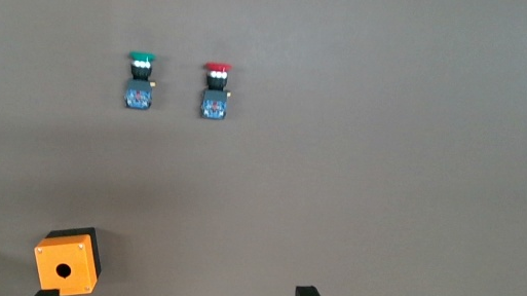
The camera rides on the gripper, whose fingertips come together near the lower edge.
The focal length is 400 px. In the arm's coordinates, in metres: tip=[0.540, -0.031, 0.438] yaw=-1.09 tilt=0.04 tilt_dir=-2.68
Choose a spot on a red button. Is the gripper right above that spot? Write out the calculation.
Red button: at (215, 91)
Where the gripper would land: (194, 143)
Error right in the image ≈ 0.031 m
Error up in the image ≈ 0.076 m
Image right, in the arm's axes = (cos(yaw), sin(yaw)) = (cos(-1.09), sin(-1.09)) = (0.462, -0.887)
Image up, in the arm's axes = (-sin(yaw), cos(yaw)) = (0.887, 0.462)
Move = error right × image right + error up × image up = 0.031 × (0.462, -0.887) + 0.076 × (0.887, 0.462) = (0.082, 0.008) m
Goal = tip + move = (0.540, -0.031) + (0.082, 0.008) = (0.622, -0.023) m
Distance to move = √(0.082² + 0.008²) = 0.082 m
Lined up (within 0.02 m)? 0.082 ≥ 0.02, so no
